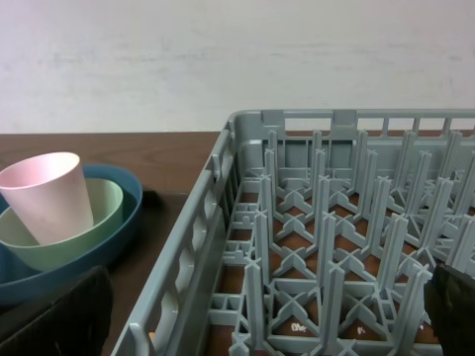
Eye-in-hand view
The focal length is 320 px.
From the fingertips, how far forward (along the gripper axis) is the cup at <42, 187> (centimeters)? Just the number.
18.9
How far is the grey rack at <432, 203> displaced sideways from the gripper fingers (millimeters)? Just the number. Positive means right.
153
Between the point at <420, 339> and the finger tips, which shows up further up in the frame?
the finger tips
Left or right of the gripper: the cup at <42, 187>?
left
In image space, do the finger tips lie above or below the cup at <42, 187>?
below
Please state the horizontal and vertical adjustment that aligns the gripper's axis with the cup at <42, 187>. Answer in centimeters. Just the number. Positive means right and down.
[-20.5, 5.9]
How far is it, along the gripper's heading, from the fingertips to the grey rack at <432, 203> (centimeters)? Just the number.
18.6
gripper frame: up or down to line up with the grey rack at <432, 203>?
down
